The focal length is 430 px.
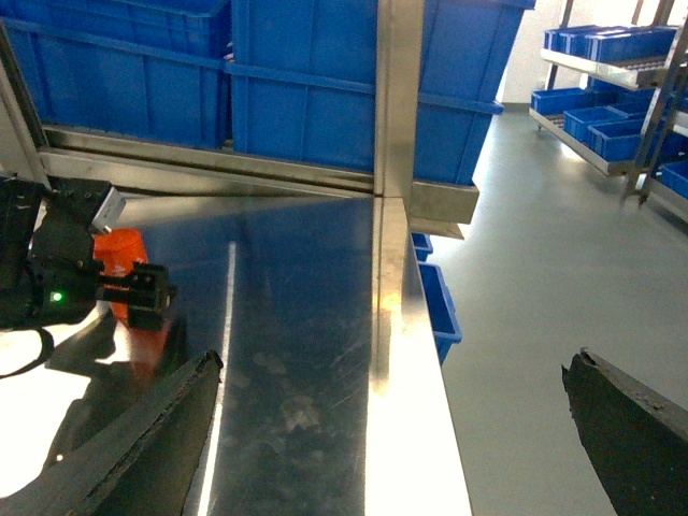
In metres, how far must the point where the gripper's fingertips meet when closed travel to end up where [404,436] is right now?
0.25

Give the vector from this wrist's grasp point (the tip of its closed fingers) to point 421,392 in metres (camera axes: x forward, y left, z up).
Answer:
(0.264, -0.051, -0.083)

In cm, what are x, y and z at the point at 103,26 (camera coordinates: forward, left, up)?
(74.2, 42.8, 42.1)

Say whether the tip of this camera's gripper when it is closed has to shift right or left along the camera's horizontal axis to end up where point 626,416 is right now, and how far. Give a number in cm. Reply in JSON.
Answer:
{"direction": "right", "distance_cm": 4.1}

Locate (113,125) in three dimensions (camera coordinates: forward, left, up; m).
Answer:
(0.827, 0.459, 0.277)

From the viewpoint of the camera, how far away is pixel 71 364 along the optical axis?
389 mm

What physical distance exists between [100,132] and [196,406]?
0.86 metres

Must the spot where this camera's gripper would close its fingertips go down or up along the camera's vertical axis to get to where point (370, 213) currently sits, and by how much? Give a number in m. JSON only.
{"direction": "up", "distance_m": 0.111}

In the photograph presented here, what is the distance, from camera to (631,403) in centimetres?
7.6

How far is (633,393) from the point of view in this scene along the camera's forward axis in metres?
0.08

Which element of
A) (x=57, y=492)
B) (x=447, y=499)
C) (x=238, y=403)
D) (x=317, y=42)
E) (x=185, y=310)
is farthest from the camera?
(x=317, y=42)

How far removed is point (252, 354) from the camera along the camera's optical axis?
0.41 metres

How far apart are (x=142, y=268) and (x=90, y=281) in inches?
1.67

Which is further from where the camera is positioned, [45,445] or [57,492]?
[45,445]

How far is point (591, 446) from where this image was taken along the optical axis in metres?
0.09

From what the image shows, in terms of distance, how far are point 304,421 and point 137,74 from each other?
0.73 m

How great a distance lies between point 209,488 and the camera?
0.955 feet

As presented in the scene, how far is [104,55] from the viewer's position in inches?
29.95

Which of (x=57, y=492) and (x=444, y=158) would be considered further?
(x=444, y=158)

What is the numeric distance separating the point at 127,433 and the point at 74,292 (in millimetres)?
343

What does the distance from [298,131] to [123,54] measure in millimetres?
338

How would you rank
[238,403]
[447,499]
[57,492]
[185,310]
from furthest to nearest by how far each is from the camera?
1. [185,310]
2. [238,403]
3. [447,499]
4. [57,492]

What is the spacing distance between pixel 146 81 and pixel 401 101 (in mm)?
476

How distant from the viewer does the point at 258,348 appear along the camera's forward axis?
0.41 metres

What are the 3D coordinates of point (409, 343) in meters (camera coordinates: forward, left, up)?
(0.421, -0.057, -0.074)

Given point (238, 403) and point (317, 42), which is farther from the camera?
point (317, 42)

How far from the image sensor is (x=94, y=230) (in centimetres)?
37.0
